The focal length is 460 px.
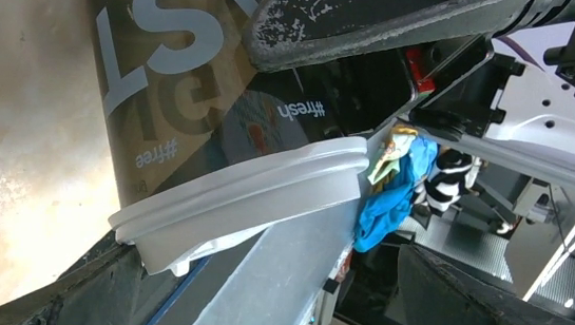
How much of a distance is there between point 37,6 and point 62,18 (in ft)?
0.036

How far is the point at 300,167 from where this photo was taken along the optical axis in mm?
117

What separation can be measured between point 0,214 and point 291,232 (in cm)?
37.0

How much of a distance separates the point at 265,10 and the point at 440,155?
0.875 metres

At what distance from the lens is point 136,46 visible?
0.441 ft

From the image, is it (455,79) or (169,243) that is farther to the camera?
(455,79)

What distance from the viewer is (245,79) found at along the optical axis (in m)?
0.127

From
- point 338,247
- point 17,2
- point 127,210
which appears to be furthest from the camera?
point 338,247

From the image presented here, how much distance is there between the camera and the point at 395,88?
0.202 m

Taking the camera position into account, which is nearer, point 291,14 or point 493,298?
point 493,298

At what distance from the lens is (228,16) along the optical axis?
13.5 centimetres

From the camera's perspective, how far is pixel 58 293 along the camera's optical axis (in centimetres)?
9.5

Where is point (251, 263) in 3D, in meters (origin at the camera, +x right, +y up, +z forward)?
(-0.034, -0.095, 0.424)

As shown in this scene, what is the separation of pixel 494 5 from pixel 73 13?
5.43 inches

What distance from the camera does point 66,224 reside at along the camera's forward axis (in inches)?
7.73

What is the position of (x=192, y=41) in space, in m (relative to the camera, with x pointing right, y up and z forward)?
(-0.027, 0.034, 0.132)

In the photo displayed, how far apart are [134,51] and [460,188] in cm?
96.6

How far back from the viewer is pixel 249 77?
0.127 metres

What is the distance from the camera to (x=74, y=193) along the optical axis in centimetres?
19.5

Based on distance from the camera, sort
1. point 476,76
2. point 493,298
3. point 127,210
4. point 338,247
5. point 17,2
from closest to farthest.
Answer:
point 493,298, point 127,210, point 17,2, point 476,76, point 338,247

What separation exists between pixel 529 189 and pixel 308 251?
62.1 centimetres

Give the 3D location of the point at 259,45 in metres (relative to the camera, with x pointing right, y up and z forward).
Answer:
(-0.008, 0.031, 0.124)

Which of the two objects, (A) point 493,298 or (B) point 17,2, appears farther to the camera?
(B) point 17,2
